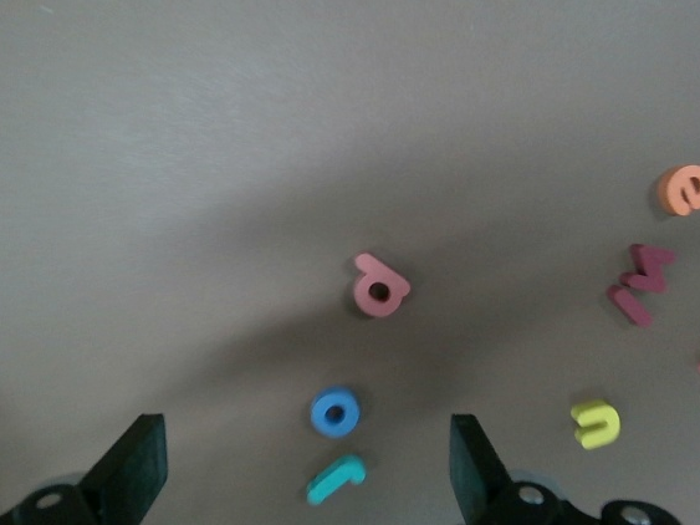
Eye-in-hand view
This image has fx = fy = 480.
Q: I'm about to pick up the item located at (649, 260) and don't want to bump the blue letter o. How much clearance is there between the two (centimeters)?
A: 15.8
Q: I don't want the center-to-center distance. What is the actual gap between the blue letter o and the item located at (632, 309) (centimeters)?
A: 14.9
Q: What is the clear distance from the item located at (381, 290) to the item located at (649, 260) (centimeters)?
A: 11.9
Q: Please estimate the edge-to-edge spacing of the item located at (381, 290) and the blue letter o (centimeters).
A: 4.3
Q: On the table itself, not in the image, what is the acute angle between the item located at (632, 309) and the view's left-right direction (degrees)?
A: 42
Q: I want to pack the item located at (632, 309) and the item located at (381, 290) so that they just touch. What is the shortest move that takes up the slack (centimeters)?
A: 11.4
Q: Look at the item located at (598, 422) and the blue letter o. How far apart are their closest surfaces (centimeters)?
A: 12.2
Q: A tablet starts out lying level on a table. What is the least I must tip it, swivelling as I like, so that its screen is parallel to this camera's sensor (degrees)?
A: 14
